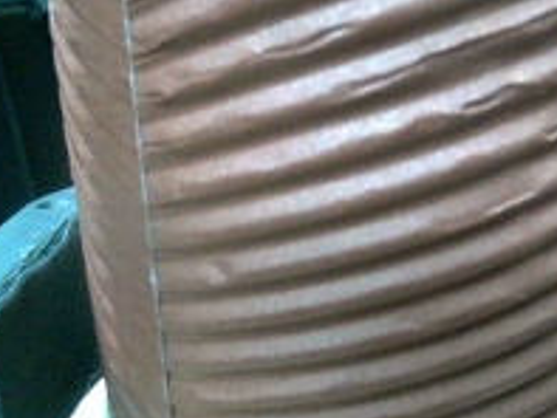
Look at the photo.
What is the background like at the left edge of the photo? It is mostly very dark, with a pale bluish edge of something showing.
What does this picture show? It shows a close-up of a brown, ridged, curved surface with a vertical seam, like the side of a corrugated paper cup.
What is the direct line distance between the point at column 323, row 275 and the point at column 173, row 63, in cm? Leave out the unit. 2.0
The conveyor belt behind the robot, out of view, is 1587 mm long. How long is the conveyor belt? 1587 mm
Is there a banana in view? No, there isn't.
